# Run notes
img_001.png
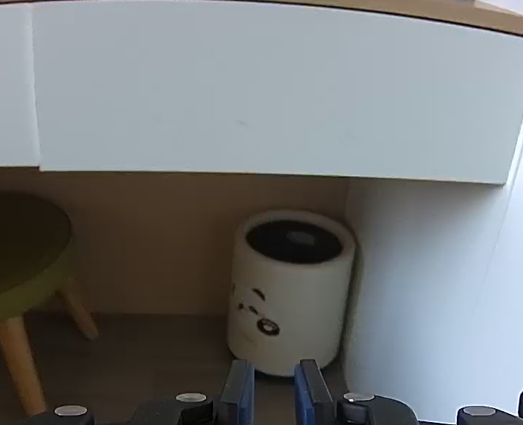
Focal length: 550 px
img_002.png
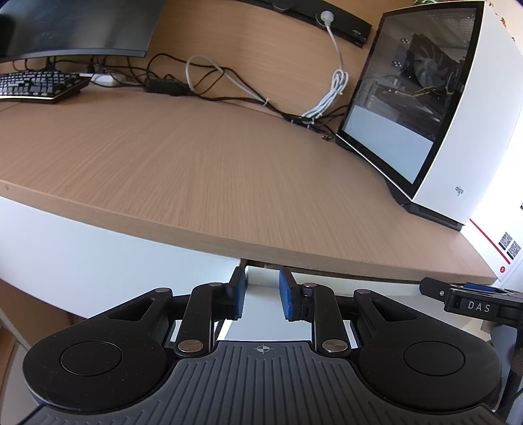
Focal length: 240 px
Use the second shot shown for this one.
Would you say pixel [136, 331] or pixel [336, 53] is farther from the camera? Of pixel [136, 331] and pixel [336, 53], the one sitting further away is pixel [336, 53].
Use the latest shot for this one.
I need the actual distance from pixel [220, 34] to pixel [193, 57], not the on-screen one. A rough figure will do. The distance from pixel [220, 34] to pixel [193, 57] is 116 millimeters.
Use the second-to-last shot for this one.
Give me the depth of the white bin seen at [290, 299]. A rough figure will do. The distance between the lens and the white bin seen at [290, 299] is 1121 millimeters.
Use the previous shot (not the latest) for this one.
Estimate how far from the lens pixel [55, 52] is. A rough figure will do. The range from the camera to pixel [55, 52] is 466 millimeters.
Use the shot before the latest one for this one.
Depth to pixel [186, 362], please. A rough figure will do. The distance between the lens and pixel [186, 362] is 1287 millimeters.
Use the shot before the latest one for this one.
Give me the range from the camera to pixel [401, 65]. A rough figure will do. From where the picture was taken, pixel [401, 65] is about 506 millimeters away.
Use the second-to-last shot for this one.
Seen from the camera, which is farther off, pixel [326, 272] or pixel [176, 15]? Of pixel [326, 272] and pixel [176, 15], the one farther from the camera is pixel [326, 272].
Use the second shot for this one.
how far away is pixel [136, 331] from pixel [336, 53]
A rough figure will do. The distance of pixel [336, 53] from pixel [136, 331] is about 890 millimeters.
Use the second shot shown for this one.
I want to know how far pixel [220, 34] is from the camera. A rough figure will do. The camera sees pixel [220, 34] at a depth of 602 millimeters.
